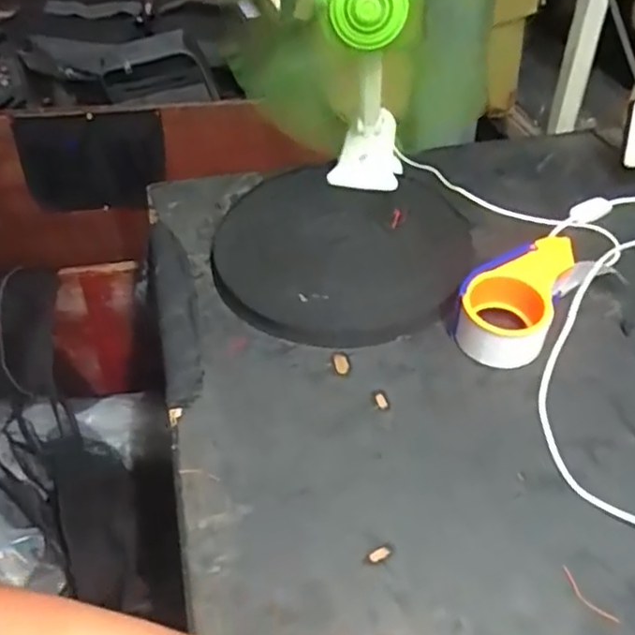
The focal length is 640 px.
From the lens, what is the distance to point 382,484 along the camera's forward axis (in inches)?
19.61

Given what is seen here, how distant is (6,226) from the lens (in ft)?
4.882

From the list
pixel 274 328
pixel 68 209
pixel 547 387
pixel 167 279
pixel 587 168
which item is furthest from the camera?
pixel 68 209

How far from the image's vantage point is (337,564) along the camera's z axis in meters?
0.458

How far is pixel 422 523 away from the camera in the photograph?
1.578 ft

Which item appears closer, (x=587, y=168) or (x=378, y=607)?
(x=378, y=607)

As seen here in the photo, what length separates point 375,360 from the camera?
0.618 meters

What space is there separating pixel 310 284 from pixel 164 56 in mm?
948

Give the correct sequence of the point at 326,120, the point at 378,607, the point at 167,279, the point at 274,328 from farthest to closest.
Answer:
the point at 326,120
the point at 167,279
the point at 274,328
the point at 378,607

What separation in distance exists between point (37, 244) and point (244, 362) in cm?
110.1

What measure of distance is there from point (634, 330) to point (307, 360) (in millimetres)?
330

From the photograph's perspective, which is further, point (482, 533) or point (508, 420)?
point (508, 420)

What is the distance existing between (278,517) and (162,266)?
1.197 feet

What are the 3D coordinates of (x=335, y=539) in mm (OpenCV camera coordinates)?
(13, 160, 469)

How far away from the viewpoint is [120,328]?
105.3 cm

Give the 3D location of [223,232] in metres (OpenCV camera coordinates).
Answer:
(-0.109, -0.098, 0.739)

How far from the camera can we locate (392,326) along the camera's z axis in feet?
2.075

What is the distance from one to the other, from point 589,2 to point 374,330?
901 millimetres

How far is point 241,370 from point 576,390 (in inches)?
11.94

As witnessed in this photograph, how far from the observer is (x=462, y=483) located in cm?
50.2

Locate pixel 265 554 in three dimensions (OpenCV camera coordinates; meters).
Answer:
(-0.037, 0.170, 0.465)

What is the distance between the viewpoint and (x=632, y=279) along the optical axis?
2.300ft
